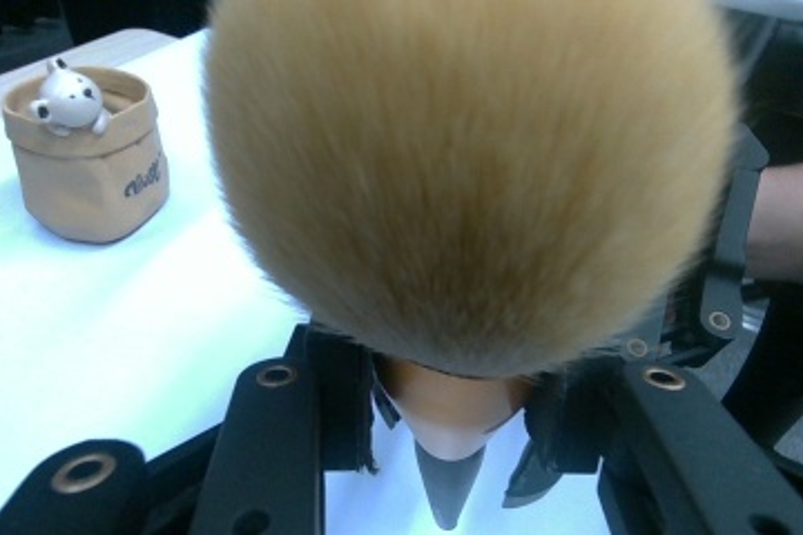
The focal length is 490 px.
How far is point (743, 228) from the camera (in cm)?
13.2
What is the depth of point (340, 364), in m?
0.083
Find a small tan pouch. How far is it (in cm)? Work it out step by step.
Location: (92, 157)
Endpoints: (70, 67), (105, 242)
Size in pixels = √((105 − 70)² + (242 − 67)²) = 178 px
Actual size ≈ 10.0 cm
Depth = focal length × actual size ÷ size in pixels = 490 × 10.0 ÷ 178 = 27.5 cm
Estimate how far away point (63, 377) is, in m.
0.235
